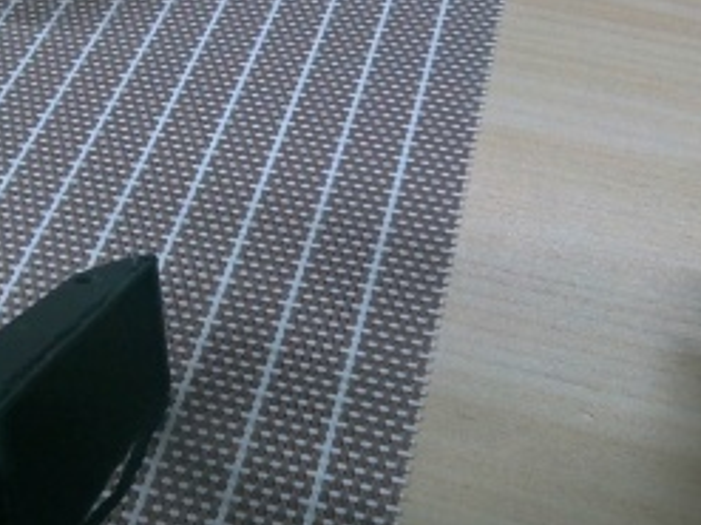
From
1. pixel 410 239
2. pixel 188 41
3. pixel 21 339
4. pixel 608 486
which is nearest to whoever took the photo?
pixel 21 339

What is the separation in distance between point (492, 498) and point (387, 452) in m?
0.017

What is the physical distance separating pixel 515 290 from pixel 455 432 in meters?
0.026

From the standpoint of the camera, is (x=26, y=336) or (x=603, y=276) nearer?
(x=26, y=336)

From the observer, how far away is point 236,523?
0.307 ft

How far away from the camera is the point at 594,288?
10.4 cm

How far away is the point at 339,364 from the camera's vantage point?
0.103 meters

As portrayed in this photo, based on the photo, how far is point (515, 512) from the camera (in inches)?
3.55

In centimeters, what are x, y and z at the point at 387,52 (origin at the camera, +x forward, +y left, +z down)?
(13.2, -0.8, -4.6)

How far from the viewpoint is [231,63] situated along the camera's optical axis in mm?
135

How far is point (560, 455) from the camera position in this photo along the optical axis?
9.3cm

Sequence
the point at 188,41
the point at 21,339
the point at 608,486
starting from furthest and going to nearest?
the point at 188,41, the point at 608,486, the point at 21,339

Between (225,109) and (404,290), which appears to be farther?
(225,109)

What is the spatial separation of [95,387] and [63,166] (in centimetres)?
7.1

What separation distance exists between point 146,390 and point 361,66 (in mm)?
82

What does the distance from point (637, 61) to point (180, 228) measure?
0.100 metres

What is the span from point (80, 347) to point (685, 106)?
0.116 meters

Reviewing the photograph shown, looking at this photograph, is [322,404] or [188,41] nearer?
[322,404]

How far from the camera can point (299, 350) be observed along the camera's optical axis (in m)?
0.104

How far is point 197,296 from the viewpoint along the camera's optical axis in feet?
0.363

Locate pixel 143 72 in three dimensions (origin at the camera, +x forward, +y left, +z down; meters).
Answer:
(0.136, 0.045, -0.042)

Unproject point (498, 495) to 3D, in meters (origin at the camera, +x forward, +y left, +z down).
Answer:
(0.092, -0.022, 0.034)

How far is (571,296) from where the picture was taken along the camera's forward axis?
0.104 meters
